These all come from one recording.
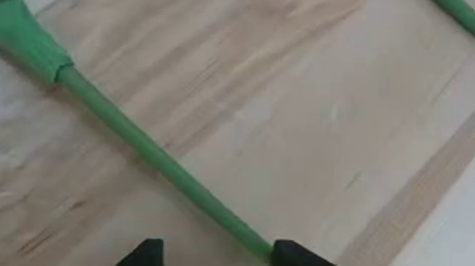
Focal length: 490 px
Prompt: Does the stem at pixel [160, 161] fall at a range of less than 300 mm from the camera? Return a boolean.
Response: true

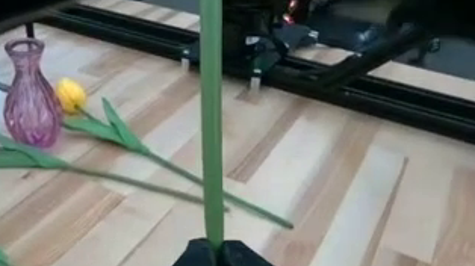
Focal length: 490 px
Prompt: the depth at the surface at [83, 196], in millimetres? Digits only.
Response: 452

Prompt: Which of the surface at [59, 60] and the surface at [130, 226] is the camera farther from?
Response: surface at [59, 60]

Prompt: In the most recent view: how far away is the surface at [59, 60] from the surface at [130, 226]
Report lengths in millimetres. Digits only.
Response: 369

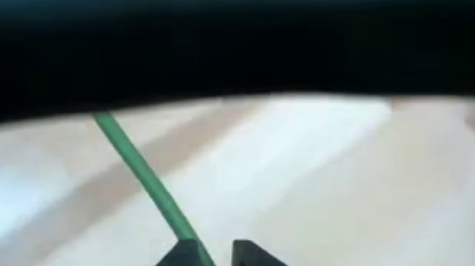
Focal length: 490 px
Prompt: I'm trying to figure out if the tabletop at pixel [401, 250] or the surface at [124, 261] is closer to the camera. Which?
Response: surface at [124, 261]

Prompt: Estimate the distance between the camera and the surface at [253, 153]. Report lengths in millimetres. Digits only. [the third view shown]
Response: 197

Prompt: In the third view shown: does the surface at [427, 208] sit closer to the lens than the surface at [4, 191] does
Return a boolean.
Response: false

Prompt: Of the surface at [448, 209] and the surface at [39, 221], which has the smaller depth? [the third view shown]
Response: surface at [39, 221]

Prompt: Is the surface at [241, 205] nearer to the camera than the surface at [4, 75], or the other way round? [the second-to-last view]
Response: surface at [241, 205]

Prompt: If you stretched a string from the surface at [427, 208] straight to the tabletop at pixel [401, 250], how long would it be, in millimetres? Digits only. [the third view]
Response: 23

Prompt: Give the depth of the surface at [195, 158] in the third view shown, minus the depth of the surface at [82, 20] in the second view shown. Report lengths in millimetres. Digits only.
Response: -609

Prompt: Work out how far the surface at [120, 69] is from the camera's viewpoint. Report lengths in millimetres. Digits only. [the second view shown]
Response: 691

